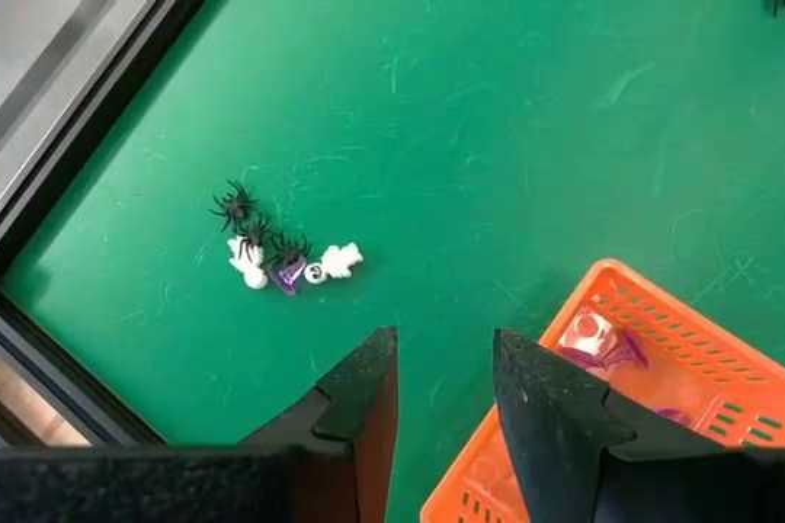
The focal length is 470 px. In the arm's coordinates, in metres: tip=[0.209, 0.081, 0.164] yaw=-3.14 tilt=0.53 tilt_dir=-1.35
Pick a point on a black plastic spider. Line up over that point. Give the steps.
Black plastic spider: at (236, 204)
Where the gripper would land: (459, 345)
Offset right in the picture ~ -0.142 m
Offset up in the picture ~ 0.090 m
Picture right, in the arm's axes = (cos(yaw), sin(yaw)) = (cos(-3.14), sin(-3.14)) = (-1.000, -0.002)
Picture up, in the arm's axes = (-sin(yaw), cos(yaw)) = (0.002, -1.000)
Move = offset right * picture right + offset up * picture up = -0.142 * (-1.000, -0.002) + 0.090 * (0.002, -1.000) = (0.142, -0.090) m
New position = tip + move = (0.209, 0.081) + (0.142, -0.090) = (0.351, -0.009) m
Distance to move = sqrt(0.142**2 + (-0.090)**2) = 0.168 m
Lined up already (within 0.02 m)? 0.168 >= 0.02, so no
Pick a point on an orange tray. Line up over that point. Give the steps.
Orange tray: at (750, 404)
Where the gripper would land: (459, 345)
Offset right in the picture ~ 0.141 m
Offset up in the picture ~ -0.030 m
Picture right, in the arm's axes = (cos(yaw), sin(yaw)) = (cos(-3.14), sin(-3.14)) = (-1.000, -0.002)
Picture up, in the arm's axes = (-sin(yaw), cos(yaw)) = (0.002, -1.000)
Move = offset right * picture right + offset up * picture up = 0.141 * (-1.000, -0.002) + (-0.030) * (0.002, -1.000) = (-0.141, 0.030) m
New position = tip + move = (0.209, 0.081) + (-0.141, 0.030) = (0.068, 0.111) m
Distance to move = sqrt((-0.141)**2 + 0.030**2) = 0.144 m
Lined up already (within 0.02 m)? 0.144 >= 0.02, so no
